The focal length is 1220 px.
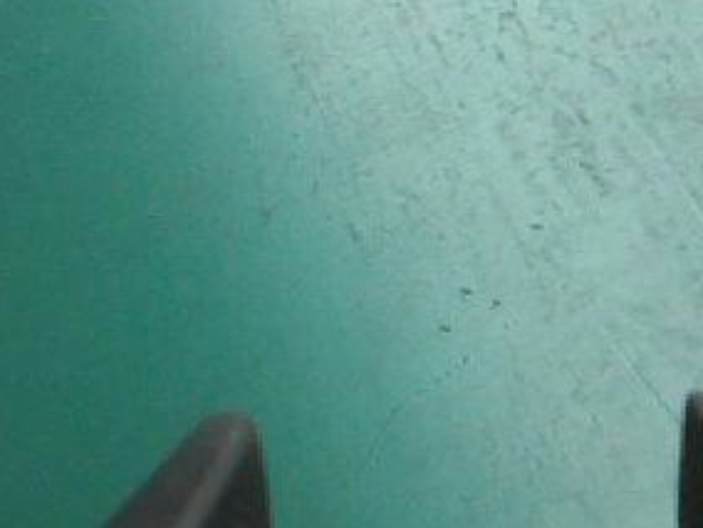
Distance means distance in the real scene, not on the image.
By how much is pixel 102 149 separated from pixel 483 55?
14.1 centimetres

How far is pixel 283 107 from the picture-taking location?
430 mm

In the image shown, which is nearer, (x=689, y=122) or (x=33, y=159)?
(x=689, y=122)

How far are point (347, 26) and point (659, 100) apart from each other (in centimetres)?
12.3

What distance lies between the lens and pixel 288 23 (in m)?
0.454

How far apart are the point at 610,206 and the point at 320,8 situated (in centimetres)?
14.8

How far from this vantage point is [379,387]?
1.163 ft

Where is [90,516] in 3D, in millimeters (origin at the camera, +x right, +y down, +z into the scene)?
(-73, 71, 362)

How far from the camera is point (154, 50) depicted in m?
0.467

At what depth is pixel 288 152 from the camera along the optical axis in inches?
16.44

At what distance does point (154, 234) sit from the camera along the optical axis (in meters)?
0.416

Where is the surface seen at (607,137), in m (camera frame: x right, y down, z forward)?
(0.081, -0.040, 0.378)

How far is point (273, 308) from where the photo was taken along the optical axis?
1.254ft

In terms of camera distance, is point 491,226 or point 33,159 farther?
point 33,159

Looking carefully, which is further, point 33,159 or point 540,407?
point 33,159

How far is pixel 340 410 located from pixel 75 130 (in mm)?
167

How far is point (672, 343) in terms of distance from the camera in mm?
332

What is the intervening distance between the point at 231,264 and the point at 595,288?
0.119 meters

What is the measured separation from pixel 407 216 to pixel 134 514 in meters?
0.290

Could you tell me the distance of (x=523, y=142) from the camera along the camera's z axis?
38.8cm

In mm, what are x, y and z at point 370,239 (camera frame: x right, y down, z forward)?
(6, -8, 386)
